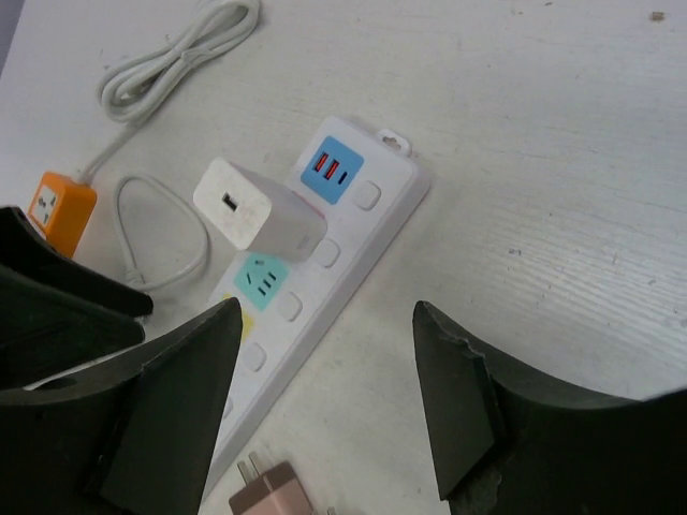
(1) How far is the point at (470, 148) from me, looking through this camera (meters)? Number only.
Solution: 0.254
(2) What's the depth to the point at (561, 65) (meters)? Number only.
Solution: 0.236
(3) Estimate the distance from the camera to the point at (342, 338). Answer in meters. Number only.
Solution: 0.278
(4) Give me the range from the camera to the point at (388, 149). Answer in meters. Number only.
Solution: 0.246
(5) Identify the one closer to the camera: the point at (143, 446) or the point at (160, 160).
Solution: point at (143, 446)
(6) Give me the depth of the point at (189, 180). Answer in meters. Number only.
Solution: 0.364
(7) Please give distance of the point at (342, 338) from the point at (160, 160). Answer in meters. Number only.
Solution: 0.246
